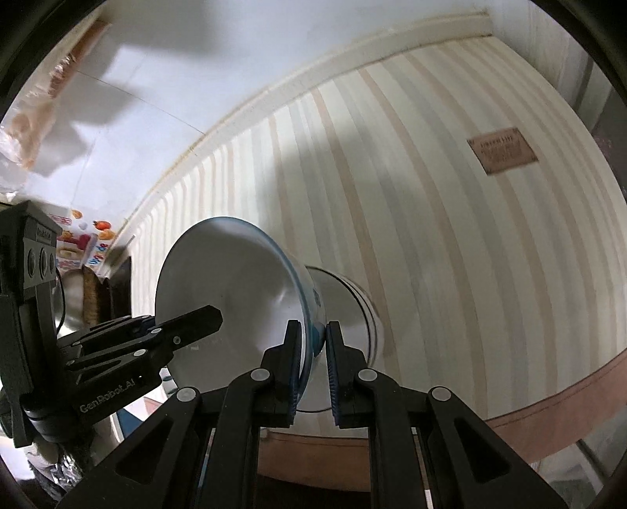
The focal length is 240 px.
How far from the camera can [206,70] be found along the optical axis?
0.233 m

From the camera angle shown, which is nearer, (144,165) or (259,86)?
(259,86)

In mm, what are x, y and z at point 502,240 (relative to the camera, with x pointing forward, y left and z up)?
(167, -168, 22)

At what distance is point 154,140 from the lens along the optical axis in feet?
1.053

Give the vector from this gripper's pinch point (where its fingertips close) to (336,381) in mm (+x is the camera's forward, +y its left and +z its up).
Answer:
(-50, -7, -4)

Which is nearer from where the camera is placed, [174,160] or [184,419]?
[184,419]

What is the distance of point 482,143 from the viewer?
0.179m

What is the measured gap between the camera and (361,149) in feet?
0.808

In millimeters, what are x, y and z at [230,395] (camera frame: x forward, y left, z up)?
(65, 25, -40)

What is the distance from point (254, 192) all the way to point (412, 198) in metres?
0.205

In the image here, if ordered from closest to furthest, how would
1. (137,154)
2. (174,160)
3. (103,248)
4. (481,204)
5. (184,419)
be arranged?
(184,419)
(481,204)
(137,154)
(174,160)
(103,248)

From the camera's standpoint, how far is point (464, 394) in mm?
164

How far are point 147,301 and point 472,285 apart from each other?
0.593m

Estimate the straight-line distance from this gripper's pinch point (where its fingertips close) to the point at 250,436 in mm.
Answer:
80

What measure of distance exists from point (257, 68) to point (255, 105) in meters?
0.065

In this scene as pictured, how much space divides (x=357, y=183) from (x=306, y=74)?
20.3cm

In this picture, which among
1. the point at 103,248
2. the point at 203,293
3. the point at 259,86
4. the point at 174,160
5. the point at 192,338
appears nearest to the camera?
the point at 192,338

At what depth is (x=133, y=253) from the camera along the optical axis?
552mm

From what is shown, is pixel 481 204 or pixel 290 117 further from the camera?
pixel 290 117

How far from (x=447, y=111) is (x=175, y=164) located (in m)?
0.466

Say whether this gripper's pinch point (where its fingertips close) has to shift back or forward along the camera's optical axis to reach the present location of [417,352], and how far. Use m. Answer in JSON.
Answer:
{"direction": "forward", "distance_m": 0.064}

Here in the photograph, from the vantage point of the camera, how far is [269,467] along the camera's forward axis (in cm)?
24.8

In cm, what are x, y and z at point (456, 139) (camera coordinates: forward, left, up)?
(19.4, -14.9, 13.0)

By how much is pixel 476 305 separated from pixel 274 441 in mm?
280

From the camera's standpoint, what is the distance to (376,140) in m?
0.239

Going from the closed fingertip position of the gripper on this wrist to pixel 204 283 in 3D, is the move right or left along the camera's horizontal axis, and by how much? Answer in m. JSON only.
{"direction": "left", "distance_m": 0.076}

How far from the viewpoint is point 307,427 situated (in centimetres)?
23.2
